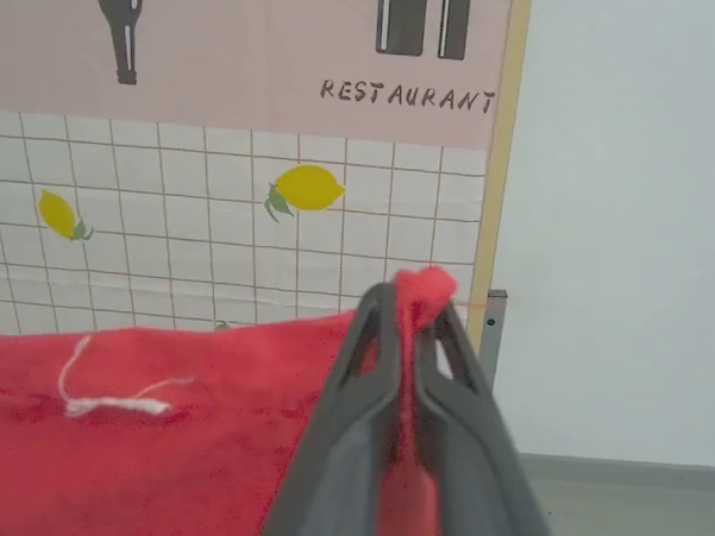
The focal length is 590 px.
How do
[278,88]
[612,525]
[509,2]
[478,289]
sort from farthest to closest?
[612,525] → [478,289] → [278,88] → [509,2]

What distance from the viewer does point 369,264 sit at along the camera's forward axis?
0.653 metres

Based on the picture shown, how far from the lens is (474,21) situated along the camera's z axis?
0.540 meters

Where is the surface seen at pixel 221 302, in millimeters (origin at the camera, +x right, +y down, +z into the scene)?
(-156, 40, 694)

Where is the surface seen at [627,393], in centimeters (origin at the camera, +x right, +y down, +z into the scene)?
(41.2, 19.2, 88.0)

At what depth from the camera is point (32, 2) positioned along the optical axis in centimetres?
57.8

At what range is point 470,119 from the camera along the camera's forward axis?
1.895 feet

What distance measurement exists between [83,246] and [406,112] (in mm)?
396

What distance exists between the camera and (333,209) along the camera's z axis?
0.632m

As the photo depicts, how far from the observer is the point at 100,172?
64.4 cm

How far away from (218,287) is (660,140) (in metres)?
0.579

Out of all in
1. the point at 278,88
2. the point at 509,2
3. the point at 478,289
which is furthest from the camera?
the point at 478,289

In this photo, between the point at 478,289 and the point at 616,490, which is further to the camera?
the point at 616,490

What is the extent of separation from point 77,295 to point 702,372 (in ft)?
2.835

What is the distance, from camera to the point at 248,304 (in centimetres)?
69.1

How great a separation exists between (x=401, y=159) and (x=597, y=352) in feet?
1.532

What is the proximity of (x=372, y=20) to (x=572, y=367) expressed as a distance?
59.0 centimetres

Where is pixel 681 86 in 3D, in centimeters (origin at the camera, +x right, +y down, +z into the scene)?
(40.2, -22.5, 69.8)

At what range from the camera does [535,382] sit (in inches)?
35.06

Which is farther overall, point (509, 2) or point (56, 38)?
point (56, 38)

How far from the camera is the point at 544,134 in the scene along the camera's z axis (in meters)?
0.741

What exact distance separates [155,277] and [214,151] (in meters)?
0.172
